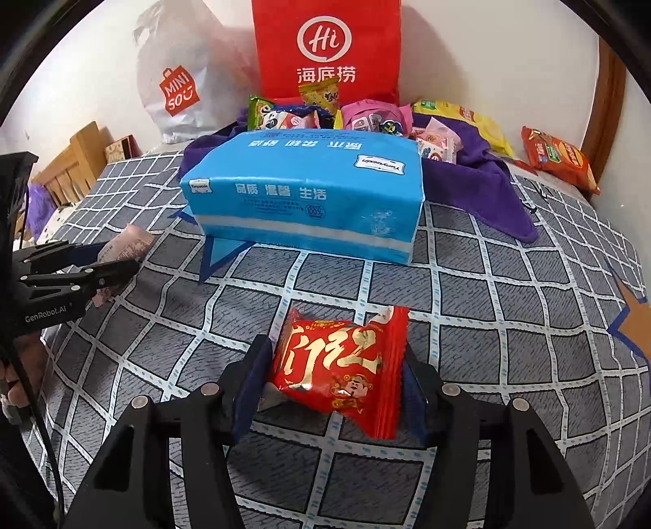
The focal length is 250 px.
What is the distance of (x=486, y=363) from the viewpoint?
0.108 meters

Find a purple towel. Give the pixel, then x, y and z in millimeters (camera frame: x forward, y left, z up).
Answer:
(480,175), at (168, -124, 84)

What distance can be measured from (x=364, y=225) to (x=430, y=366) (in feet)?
0.264

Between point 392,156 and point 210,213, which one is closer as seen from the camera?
point 392,156

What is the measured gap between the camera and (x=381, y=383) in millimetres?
90

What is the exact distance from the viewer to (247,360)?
0.089 metres

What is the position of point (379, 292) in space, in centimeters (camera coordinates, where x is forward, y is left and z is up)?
(14.2, -2.8, -0.9)

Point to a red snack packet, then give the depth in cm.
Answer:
(342, 362), 9.2 cm

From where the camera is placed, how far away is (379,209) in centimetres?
12.3

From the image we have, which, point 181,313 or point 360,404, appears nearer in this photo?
point 360,404

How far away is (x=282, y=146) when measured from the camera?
14.5cm

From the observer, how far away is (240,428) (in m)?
0.064

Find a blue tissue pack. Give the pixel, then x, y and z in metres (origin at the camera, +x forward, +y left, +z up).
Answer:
(305, 195), at (0.128, 0.013, 0.043)

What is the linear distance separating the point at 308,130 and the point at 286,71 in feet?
0.888

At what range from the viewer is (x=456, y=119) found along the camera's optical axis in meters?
0.289

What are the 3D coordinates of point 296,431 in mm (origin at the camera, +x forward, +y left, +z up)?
(89, 14, -64)

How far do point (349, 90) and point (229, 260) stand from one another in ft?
1.077

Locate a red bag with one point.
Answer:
[326,49]

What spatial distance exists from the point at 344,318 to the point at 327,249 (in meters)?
0.049

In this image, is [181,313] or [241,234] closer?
[181,313]

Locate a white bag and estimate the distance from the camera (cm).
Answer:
(175, 90), 29.7 cm

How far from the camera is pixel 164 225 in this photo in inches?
7.63
